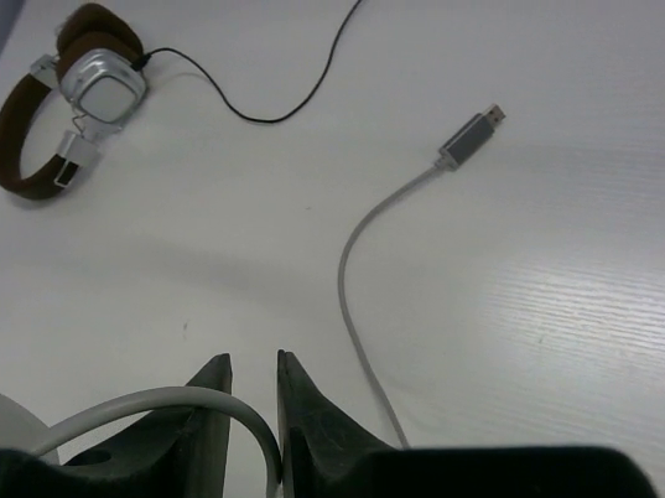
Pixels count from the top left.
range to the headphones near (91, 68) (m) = 0.432
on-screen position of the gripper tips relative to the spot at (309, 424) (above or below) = above
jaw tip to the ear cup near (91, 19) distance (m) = 0.439
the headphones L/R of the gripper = left
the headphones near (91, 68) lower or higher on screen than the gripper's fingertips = higher
